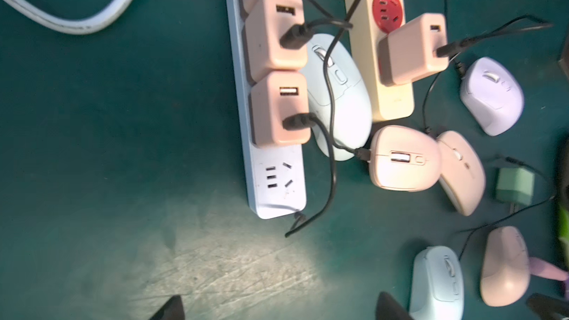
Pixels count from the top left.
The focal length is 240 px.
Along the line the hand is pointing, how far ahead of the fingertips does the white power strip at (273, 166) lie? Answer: 100mm
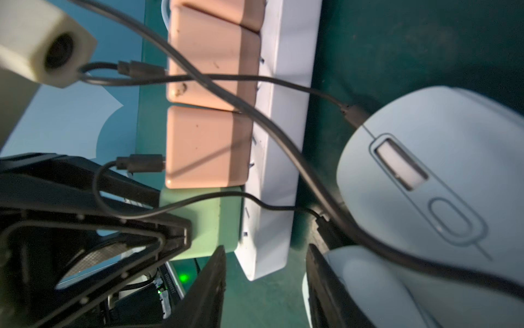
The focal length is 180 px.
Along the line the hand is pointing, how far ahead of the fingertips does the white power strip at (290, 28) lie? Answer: 46mm
